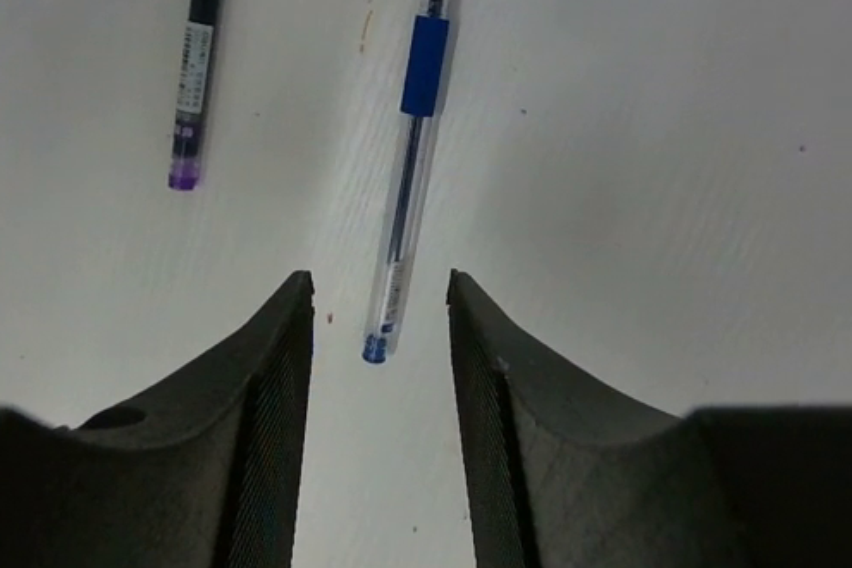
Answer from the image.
### Shifting the blue pen located at (x=431, y=24) which way, right or left in the camera view, would widen the horizontal gap between it and the purple-ended pen located at (x=202, y=30)?
right

### Of the two sideways gaps around the purple-ended pen located at (x=202, y=30), is the gap to the left border the smaller one?
yes

